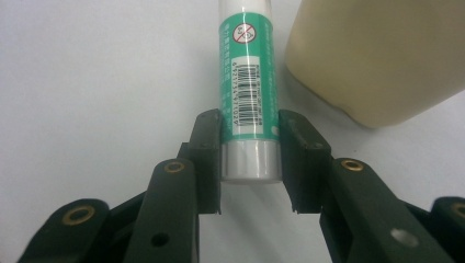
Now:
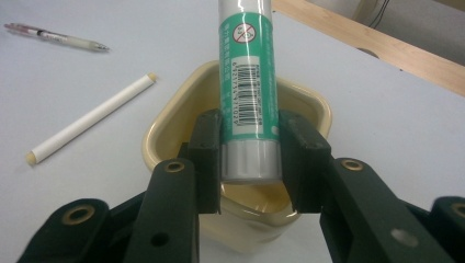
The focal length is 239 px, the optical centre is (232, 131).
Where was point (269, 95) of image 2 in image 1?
moved
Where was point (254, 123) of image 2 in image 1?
moved
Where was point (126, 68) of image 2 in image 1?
out of view
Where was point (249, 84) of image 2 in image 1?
moved
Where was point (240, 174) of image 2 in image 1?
moved
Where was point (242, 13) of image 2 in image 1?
moved
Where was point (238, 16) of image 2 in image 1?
moved
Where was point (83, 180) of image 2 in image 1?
[167, 11]
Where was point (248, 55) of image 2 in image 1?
moved
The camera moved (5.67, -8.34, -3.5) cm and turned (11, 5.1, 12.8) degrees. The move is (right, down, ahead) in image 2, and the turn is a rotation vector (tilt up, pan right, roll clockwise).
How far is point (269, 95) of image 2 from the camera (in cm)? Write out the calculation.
Same point in image 1: it moved, so can't triangulate
Depth by eye ≈ 9.9 cm
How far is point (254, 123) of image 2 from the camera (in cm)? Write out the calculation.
Same point in image 1: it moved, so can't triangulate
Depth by eye ≈ 9.5 cm
